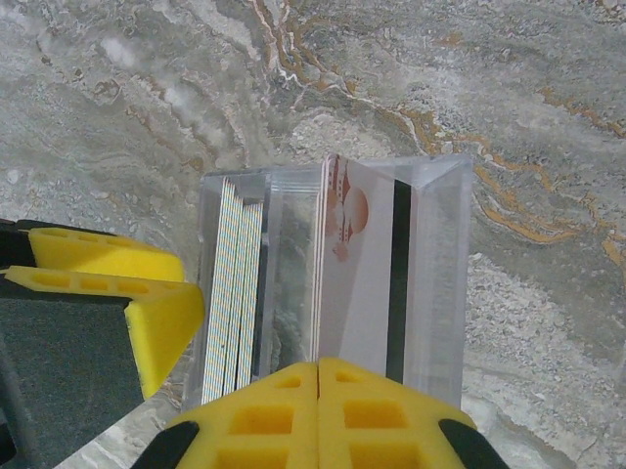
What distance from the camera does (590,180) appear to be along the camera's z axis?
0.147m

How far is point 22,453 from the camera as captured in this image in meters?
0.108

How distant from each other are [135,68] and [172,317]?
17.4 cm

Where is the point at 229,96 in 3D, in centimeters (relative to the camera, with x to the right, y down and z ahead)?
(-4.6, -7.5, 20.6)

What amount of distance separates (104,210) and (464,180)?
203mm

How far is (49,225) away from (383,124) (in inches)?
6.19

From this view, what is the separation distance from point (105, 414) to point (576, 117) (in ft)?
0.658

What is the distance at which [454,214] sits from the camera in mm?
160

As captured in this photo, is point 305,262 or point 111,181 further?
point 111,181

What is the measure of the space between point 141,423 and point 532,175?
0.230 metres

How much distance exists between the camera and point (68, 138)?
24.5cm

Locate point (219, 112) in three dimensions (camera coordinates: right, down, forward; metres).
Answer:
(-0.052, -0.067, 0.207)

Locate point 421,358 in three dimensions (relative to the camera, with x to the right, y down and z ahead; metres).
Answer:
(0.044, 0.051, 0.157)

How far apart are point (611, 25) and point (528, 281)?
106mm

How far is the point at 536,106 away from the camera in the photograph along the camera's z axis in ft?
0.511

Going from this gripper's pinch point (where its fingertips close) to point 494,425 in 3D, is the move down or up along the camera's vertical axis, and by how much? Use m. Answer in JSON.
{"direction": "down", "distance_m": 0.041}

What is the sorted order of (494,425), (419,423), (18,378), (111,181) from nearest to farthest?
(419,423) < (18,378) < (494,425) < (111,181)

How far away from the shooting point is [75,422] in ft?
0.370

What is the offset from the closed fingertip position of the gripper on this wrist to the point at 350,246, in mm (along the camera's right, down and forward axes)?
(9, -32, 12)

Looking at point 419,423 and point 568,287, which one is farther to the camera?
point 568,287

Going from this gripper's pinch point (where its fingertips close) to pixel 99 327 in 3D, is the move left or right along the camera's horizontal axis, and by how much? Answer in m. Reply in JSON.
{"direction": "left", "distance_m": 0.064}

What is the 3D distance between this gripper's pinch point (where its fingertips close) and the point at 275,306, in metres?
0.095

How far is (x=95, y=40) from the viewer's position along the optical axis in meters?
0.244

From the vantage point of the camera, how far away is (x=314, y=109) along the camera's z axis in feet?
0.619

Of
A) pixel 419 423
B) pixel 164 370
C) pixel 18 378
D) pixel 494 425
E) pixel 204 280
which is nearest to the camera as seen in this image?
pixel 419 423

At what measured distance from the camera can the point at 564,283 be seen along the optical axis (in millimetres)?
147
